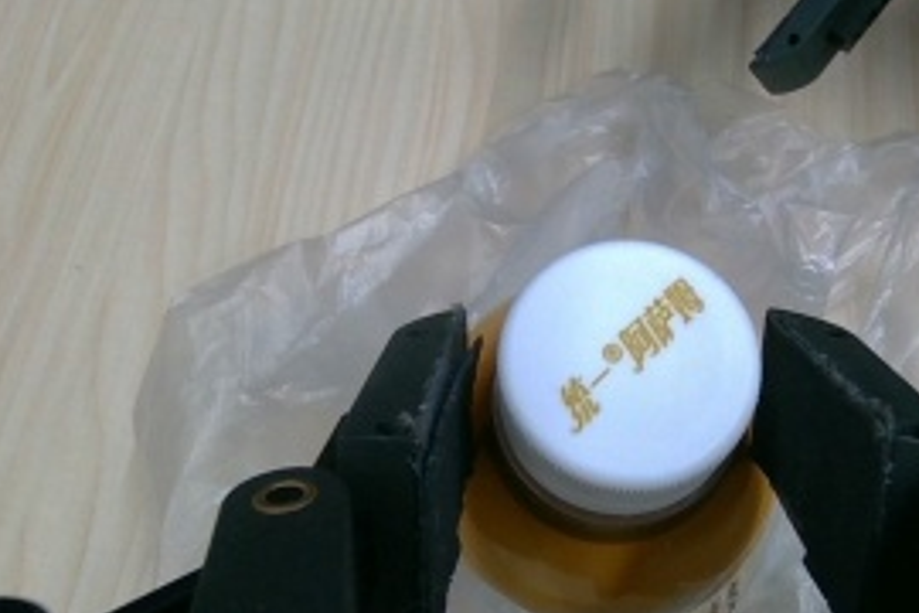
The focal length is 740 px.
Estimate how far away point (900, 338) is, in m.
0.221
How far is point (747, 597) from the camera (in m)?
0.200
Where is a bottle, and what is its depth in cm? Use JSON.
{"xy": [617, 495], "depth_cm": 7.8}
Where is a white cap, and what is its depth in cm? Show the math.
Location: (627, 359)
Endpoints: (626, 243), (626, 515)
Span in pixels = 515 − 243 = 272 px
Real span ≈ 3.0 cm
Distance = focal length × real span / span in pixels = 740 × 3.0 / 272 = 8.2 cm
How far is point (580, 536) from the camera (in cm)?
9.0
